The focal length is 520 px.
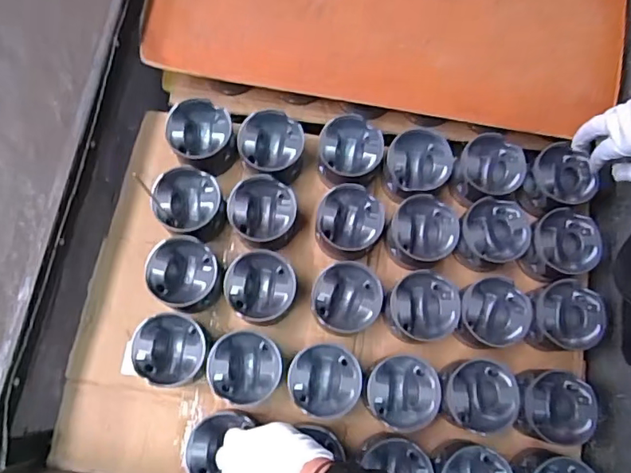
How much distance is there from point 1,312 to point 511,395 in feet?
3.784

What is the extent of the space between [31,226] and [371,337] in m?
0.992

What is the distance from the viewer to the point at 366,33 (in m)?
0.742

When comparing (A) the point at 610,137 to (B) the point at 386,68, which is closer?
(A) the point at 610,137

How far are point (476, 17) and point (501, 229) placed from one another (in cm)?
31.0

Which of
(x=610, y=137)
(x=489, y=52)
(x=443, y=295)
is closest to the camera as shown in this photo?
(x=610, y=137)

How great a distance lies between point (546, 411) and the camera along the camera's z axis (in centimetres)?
63.4

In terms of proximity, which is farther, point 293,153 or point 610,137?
point 293,153

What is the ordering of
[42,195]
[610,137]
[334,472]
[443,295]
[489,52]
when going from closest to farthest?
[334,472] → [610,137] → [443,295] → [489,52] → [42,195]

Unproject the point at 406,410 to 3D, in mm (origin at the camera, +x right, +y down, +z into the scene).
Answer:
(114, 218, 655)

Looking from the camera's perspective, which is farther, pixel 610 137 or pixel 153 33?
pixel 153 33

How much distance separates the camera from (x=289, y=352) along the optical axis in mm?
707

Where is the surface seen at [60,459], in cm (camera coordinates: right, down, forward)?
(-31.6, 27.8, 65.4)

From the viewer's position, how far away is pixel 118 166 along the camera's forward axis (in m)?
0.758

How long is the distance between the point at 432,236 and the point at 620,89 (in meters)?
0.327

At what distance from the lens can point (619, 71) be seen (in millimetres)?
714

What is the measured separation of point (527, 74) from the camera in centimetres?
72.3

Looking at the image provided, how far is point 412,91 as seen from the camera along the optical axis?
2.357ft

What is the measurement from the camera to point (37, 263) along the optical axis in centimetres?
60.3

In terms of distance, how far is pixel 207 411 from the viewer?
0.677m

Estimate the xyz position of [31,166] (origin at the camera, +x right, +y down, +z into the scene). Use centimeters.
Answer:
(-71.9, -17.6, 133.6)

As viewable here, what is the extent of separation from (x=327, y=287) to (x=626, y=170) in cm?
37.0

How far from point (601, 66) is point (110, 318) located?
2.475ft
